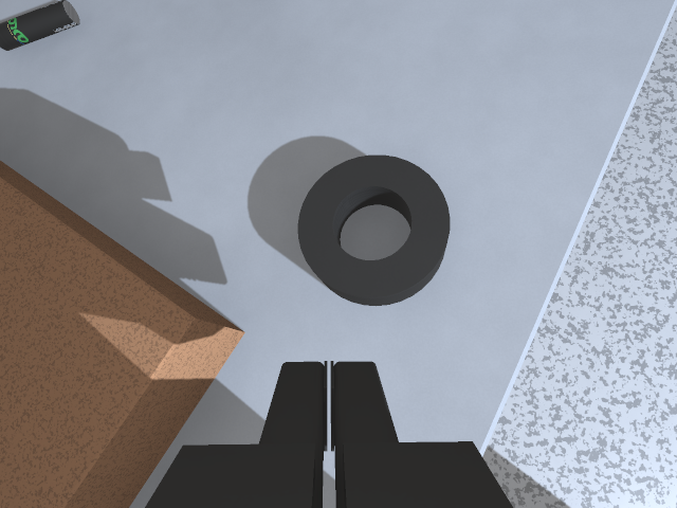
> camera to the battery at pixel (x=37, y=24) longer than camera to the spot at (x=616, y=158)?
no
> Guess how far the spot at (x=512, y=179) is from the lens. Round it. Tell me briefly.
From the viewpoint of this photo, the spot at (x=512, y=179) is 18 centimeters away.
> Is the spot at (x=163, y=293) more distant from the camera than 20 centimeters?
no
